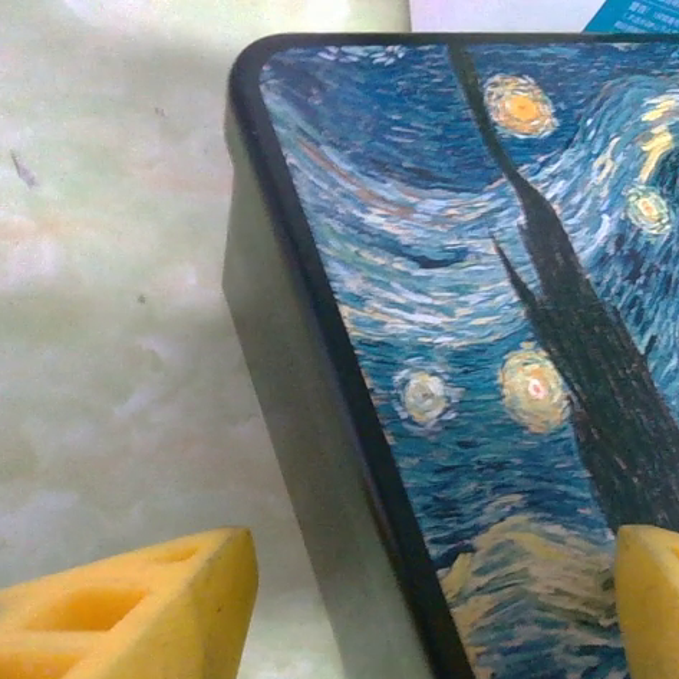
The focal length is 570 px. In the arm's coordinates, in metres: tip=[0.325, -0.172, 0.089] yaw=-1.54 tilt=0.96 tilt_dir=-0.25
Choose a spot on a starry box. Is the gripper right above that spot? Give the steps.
Starry box: pixel (554, 290)
Where the gripper would land: (431, 520)
Offset right in the picture: about 0.019 m
Offset up in the picture: about 0.041 m
Picture right, in the arm's axes = (cos(yaw), sin(yaw)) = (cos(-1.54), sin(-1.54)) = (0.031, -1.000)
Picture up, in the arm's axes = (-sin(yaw), cos(yaw)) = (1.000, 0.031)
Move = offset right * picture right + offset up * picture up = 0.019 * (0.031, -1.000) + 0.041 * (1.000, 0.031) = (0.042, -0.018) m
New position = tip + move = (0.325, -0.172) + (0.042, -0.018) = (0.367, -0.190) m
Distance to move = sqrt(0.042^2 + (-0.018)^2) = 0.046 m
Lined up (within 0.02 m)? 0.046 >= 0.02, so no
